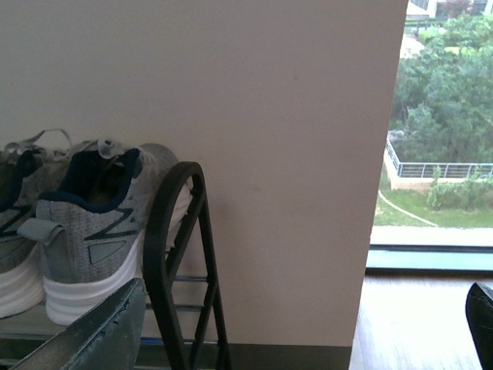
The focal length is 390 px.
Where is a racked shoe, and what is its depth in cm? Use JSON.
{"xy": [87, 224], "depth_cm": 26.1}
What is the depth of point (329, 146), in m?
0.480
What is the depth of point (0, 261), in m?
0.268
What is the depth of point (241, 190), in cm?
51.9
